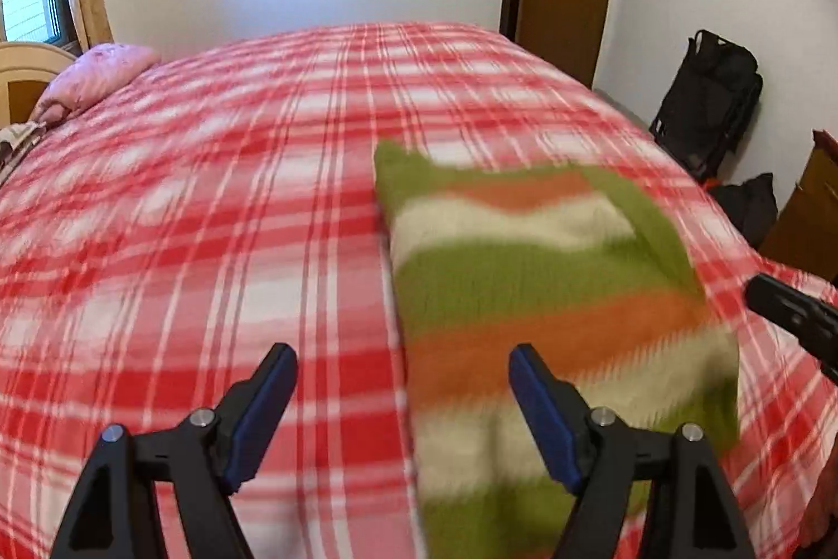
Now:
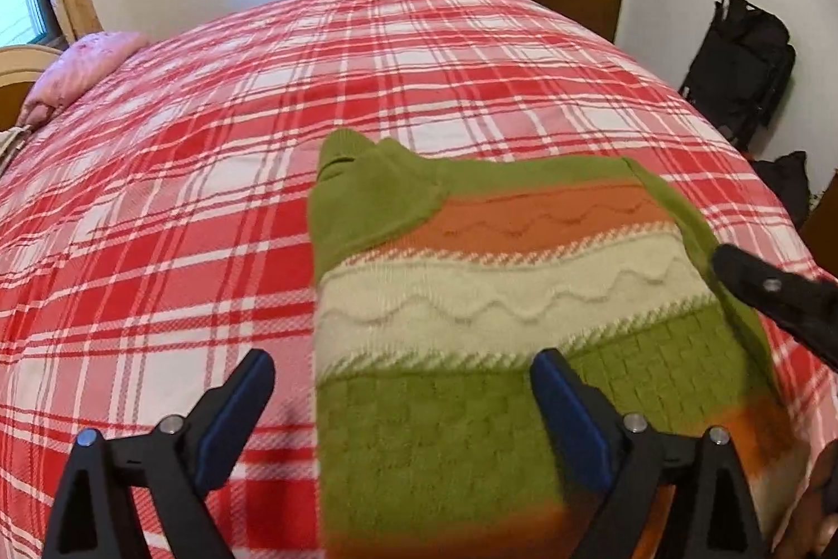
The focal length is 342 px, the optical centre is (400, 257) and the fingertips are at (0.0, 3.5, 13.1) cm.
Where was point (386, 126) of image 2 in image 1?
[410, 149]
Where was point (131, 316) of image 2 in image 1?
[224, 268]
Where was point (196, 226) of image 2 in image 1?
[275, 205]
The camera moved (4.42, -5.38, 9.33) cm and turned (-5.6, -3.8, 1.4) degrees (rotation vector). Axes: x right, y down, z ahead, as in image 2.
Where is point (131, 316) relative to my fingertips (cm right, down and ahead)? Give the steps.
In image 1: (224, 268)
Lens distortion: too large to triangulate
Estimated depth ≈ 16.1 cm
Right of the camera ≈ -16.6 cm
Down from the camera ≈ 3.6 cm
Offset = (right, down, depth) - fingertips = (-16.6, 3.6, 16.1) - (0.0, 3.5, 13.1) = (-16.6, 0.1, 3.0) cm
Is that point where the fingertips would close? no
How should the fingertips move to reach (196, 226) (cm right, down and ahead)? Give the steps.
In image 1: (275, 205)
Lens distortion: too large to triangulate
Estimated depth ≈ 20.4 cm
Right of the camera ≈ -14.0 cm
Down from the camera ≈ -2.2 cm
Offset = (right, down, depth) - fingertips = (-14.0, -2.2, 20.4) - (0.0, 3.5, 13.1) = (-14.0, -5.7, 7.3) cm
Is that point where the fingertips would close? no
